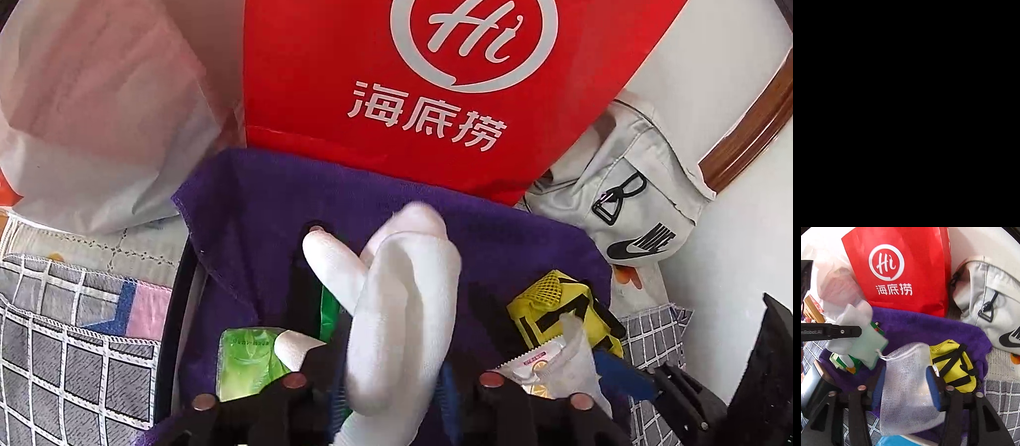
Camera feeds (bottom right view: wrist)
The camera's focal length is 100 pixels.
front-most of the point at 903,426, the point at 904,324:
point at 903,426
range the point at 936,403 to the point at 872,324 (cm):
21.3
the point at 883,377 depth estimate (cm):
9.8
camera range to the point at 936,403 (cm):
6.7
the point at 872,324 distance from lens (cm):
23.2
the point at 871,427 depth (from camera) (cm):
11.7
